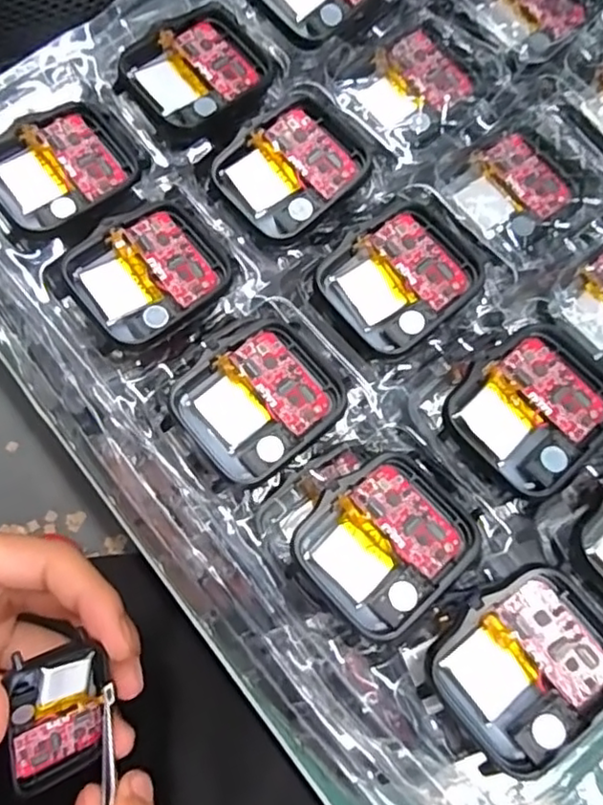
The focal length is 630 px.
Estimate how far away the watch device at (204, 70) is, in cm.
20.7
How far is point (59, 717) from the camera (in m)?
0.206
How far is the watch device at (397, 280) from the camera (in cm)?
18.8
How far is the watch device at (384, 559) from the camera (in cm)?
16.8
